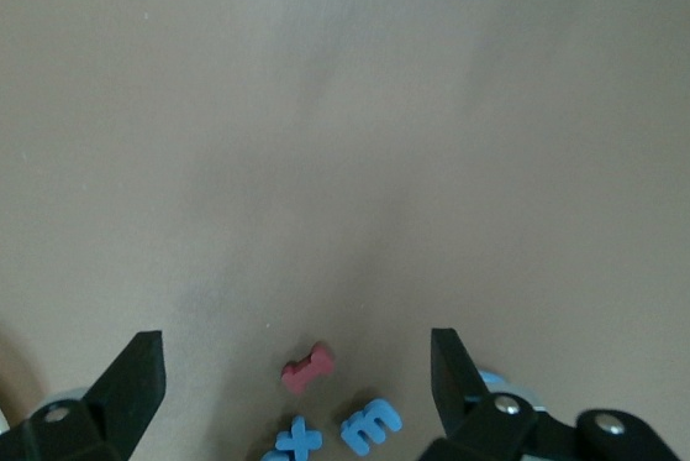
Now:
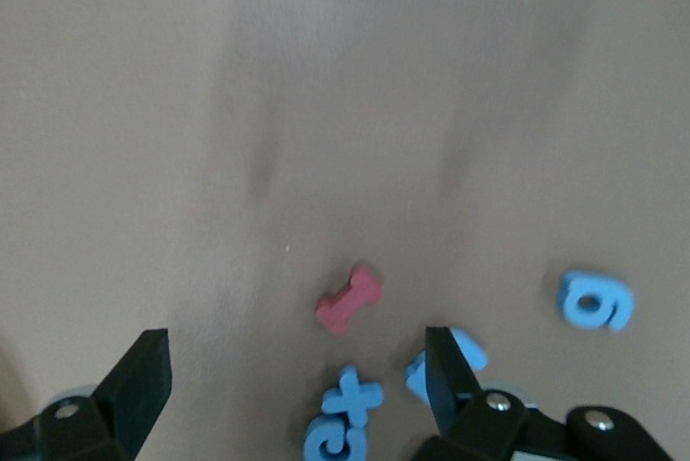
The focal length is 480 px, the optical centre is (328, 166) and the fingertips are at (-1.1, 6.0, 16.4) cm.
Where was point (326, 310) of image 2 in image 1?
[290, 375]
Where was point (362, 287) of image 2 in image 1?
[319, 362]
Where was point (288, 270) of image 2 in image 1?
[265, 341]
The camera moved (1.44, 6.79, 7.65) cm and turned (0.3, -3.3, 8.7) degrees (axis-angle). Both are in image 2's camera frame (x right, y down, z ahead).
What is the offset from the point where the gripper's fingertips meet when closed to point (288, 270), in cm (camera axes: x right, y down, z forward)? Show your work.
In image 1: (265, 341)
Lens distortion: small
Corrected for the turn = (265, 341) rotated by (-0.3, 3.3, -8.7) degrees = (320, 349)
Shift in y = 349 - 270 = 79 px
Pixels from centre = 349 - 166 = 183 px
Depth = (focal length * move down - pixels from centre * move ahead) / shift = (480 * 6.79 - 183 * 7.65) / 79 = (3259.2 - 1399.95) / 79 = 1859.25 / 79 = 23.5 cm
Right of the camera = (x - centre x) * depth / focal length = (288 - 328) * 23.5 / 480 = -2.0 cm
Down from the camera = (y - centre y) * depth / focal length = (270 - 166) * 23.5 / 480 = 5.1 cm
Offset = (right, down, depth) - fingertips = (-2.0, 5.1, 23.5) - (-1.1, 6.0, 16.4) = (-0.9, -0.9, 7.1) cm
Between the fingers? no
